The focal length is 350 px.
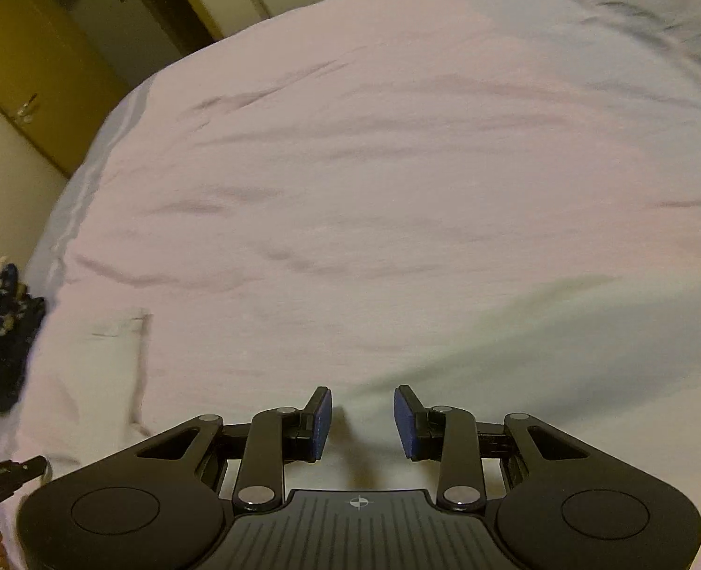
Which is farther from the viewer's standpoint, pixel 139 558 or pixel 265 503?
pixel 265 503

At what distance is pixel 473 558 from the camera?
0.04m

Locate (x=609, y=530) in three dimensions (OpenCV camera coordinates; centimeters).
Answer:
(4.3, 3.9, 3.4)

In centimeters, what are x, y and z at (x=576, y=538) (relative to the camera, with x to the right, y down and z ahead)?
(3.6, 3.9, 3.5)

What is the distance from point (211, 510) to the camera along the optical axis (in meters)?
0.05

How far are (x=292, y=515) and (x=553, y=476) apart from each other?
2.02 inches

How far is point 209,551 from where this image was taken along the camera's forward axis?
0.127 feet

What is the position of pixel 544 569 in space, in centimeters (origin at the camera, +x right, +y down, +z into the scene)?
(2.8, 4.0, 3.1)

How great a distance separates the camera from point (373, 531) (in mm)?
46

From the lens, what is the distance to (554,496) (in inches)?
1.87

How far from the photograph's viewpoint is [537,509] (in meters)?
0.04

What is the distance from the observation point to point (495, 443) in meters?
0.08

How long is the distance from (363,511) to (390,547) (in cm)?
1.0

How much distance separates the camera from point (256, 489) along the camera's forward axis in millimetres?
56

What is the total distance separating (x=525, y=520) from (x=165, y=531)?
5.9 cm

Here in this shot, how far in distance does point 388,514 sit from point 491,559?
0.066 ft

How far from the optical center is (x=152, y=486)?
5.0 centimetres
